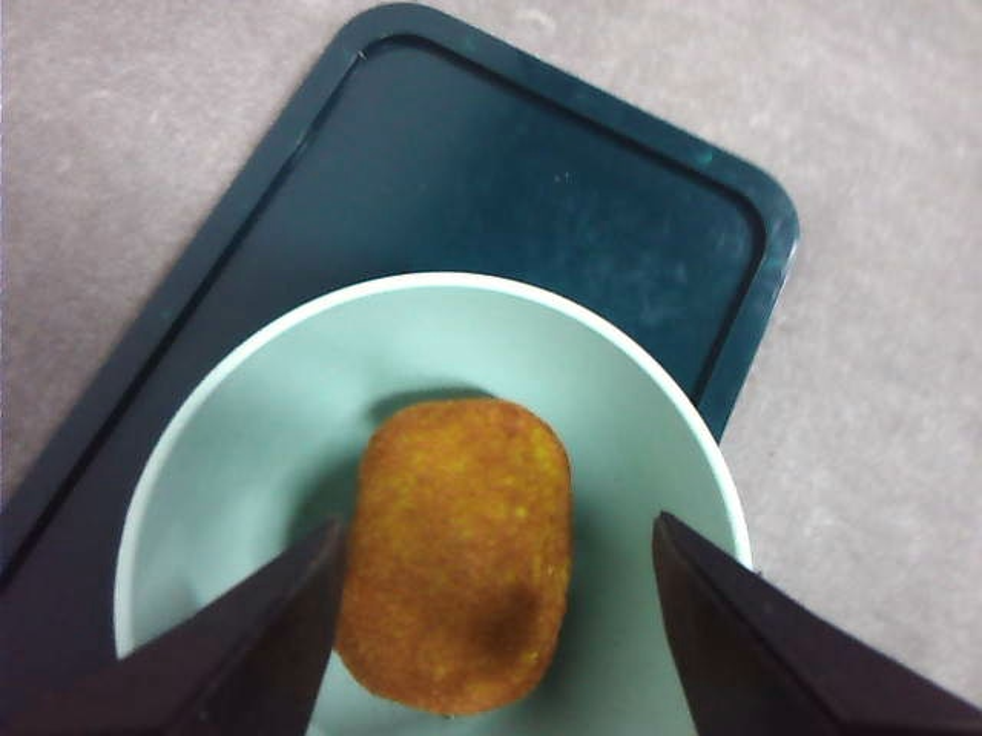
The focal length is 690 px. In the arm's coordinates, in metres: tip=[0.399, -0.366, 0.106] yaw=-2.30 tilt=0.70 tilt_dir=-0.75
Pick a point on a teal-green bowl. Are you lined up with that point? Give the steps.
Teal-green bowl: pixel (232, 477)
Going straight down, the gripper lands at: (505, 549)
Error right in the picture ≈ -0.061 m
Error up in the picture ≈ 0.016 m
Picture right, in the arm's axes = (cos(yaw), sin(yaw)) = (cos(-2.30), sin(-2.30)) = (-0.666, -0.746)
Picture up, in the arm's axes = (-sin(yaw), cos(yaw)) = (0.746, -0.666)
Move = error right · picture right + error up · picture up = -0.061 · (-0.666, -0.746) + 0.016 · (0.746, -0.666) = (0.053, 0.035) m
Target = tip + move = (0.399, -0.366) + (0.053, 0.035) = (0.452, -0.331) m
Length of the move = √(0.053² + 0.035²) = 0.064 m
Lined up (within 0.02 m)? 0.064 ≥ 0.02, so no
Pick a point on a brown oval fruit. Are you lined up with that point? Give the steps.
Brown oval fruit: pixel (456, 572)
Going straight down, the gripper lands at: (505, 549)
Error right in the picture ≈ -0.010 m
Error up in the picture ≈ -0.005 m
Picture right, in the arm's axes = (cos(yaw), sin(yaw)) = (cos(-2.30), sin(-2.30)) = (-0.666, -0.746)
Picture up, in the arm's axes = (-sin(yaw), cos(yaw)) = (0.746, -0.666)
Move = error right · picture right + error up · picture up = -0.010 · (-0.666, -0.746) + (-0.005) · (0.746, -0.666) = (0.003, 0.011) m
Target = tip + move = (0.399, -0.366) + (0.003, 0.011) = (0.402, -0.355) m
Length of the move = √(0.003² + 0.011²) = 0.011 m
Lined up (within 0.02 m)? 0.011 < 0.02, so yes
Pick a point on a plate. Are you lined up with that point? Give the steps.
Plate: pixel (614, 445)
Going straight down, the gripper lands at: (505, 549)
Error right in the picture ≈ 0.026 m
Error up in the picture ≈ 0.025 m
Picture right, in the arm's axes = (cos(yaw), sin(yaw)) = (cos(-2.30), sin(-2.30)) = (-0.666, -0.746)
Picture up, in the arm's axes = (-sin(yaw), cos(yaw)) = (0.746, -0.666)
Move = error right · picture right + error up · picture up = 0.026 · (-0.666, -0.746) + 0.025 · (0.746, -0.666) = (0.001, -0.036) m
Target = tip + move = (0.399, -0.366) + (0.001, -0.036) = (0.400, -0.402) m
Length of the move = √(0.001² + (-0.036)²) = 0.036 m
Lined up (within 0.02 m)? 0.036 ≥ 0.02, so no
